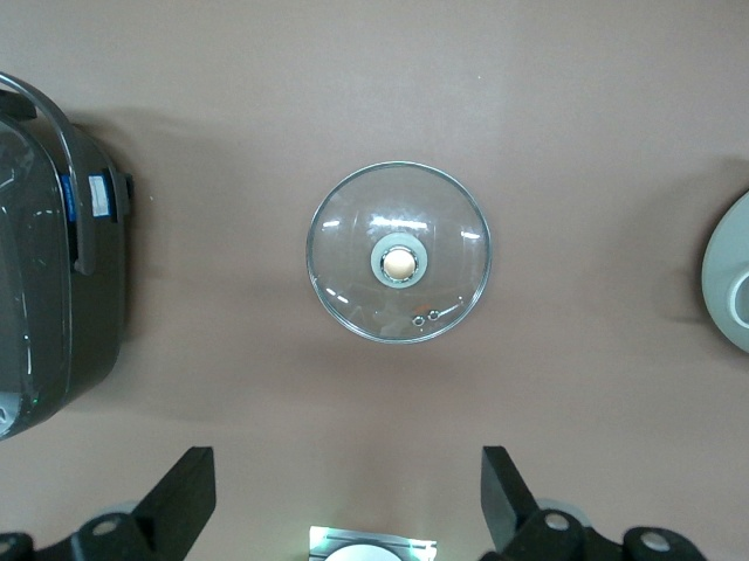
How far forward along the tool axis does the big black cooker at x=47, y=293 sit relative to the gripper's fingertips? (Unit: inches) Approx. 11.0 in.
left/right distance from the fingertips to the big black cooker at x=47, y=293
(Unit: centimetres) 31.5 cm to the left, approximately.
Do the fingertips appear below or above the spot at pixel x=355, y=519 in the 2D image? The fingertips appear above the spot at pixel x=355, y=519 in the 2D image.
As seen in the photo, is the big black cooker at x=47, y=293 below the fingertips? No.
